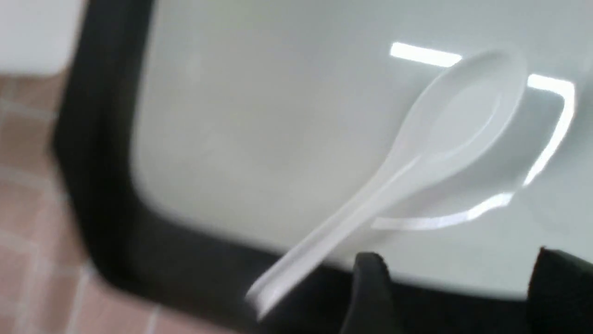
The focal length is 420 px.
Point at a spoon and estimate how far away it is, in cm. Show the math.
Location: (464, 108)
Edges: (309, 273), (519, 54)
Apparent span = √((519 - 309)² + (273 - 54)²) = 303 px
Actual span ≈ 15.7 cm
Distance from the camera = focal length · actual span / apparent span = 420 · 15.7 / 303 = 21.8 cm
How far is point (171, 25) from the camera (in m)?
0.24
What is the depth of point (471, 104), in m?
0.22
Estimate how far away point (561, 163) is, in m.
0.21
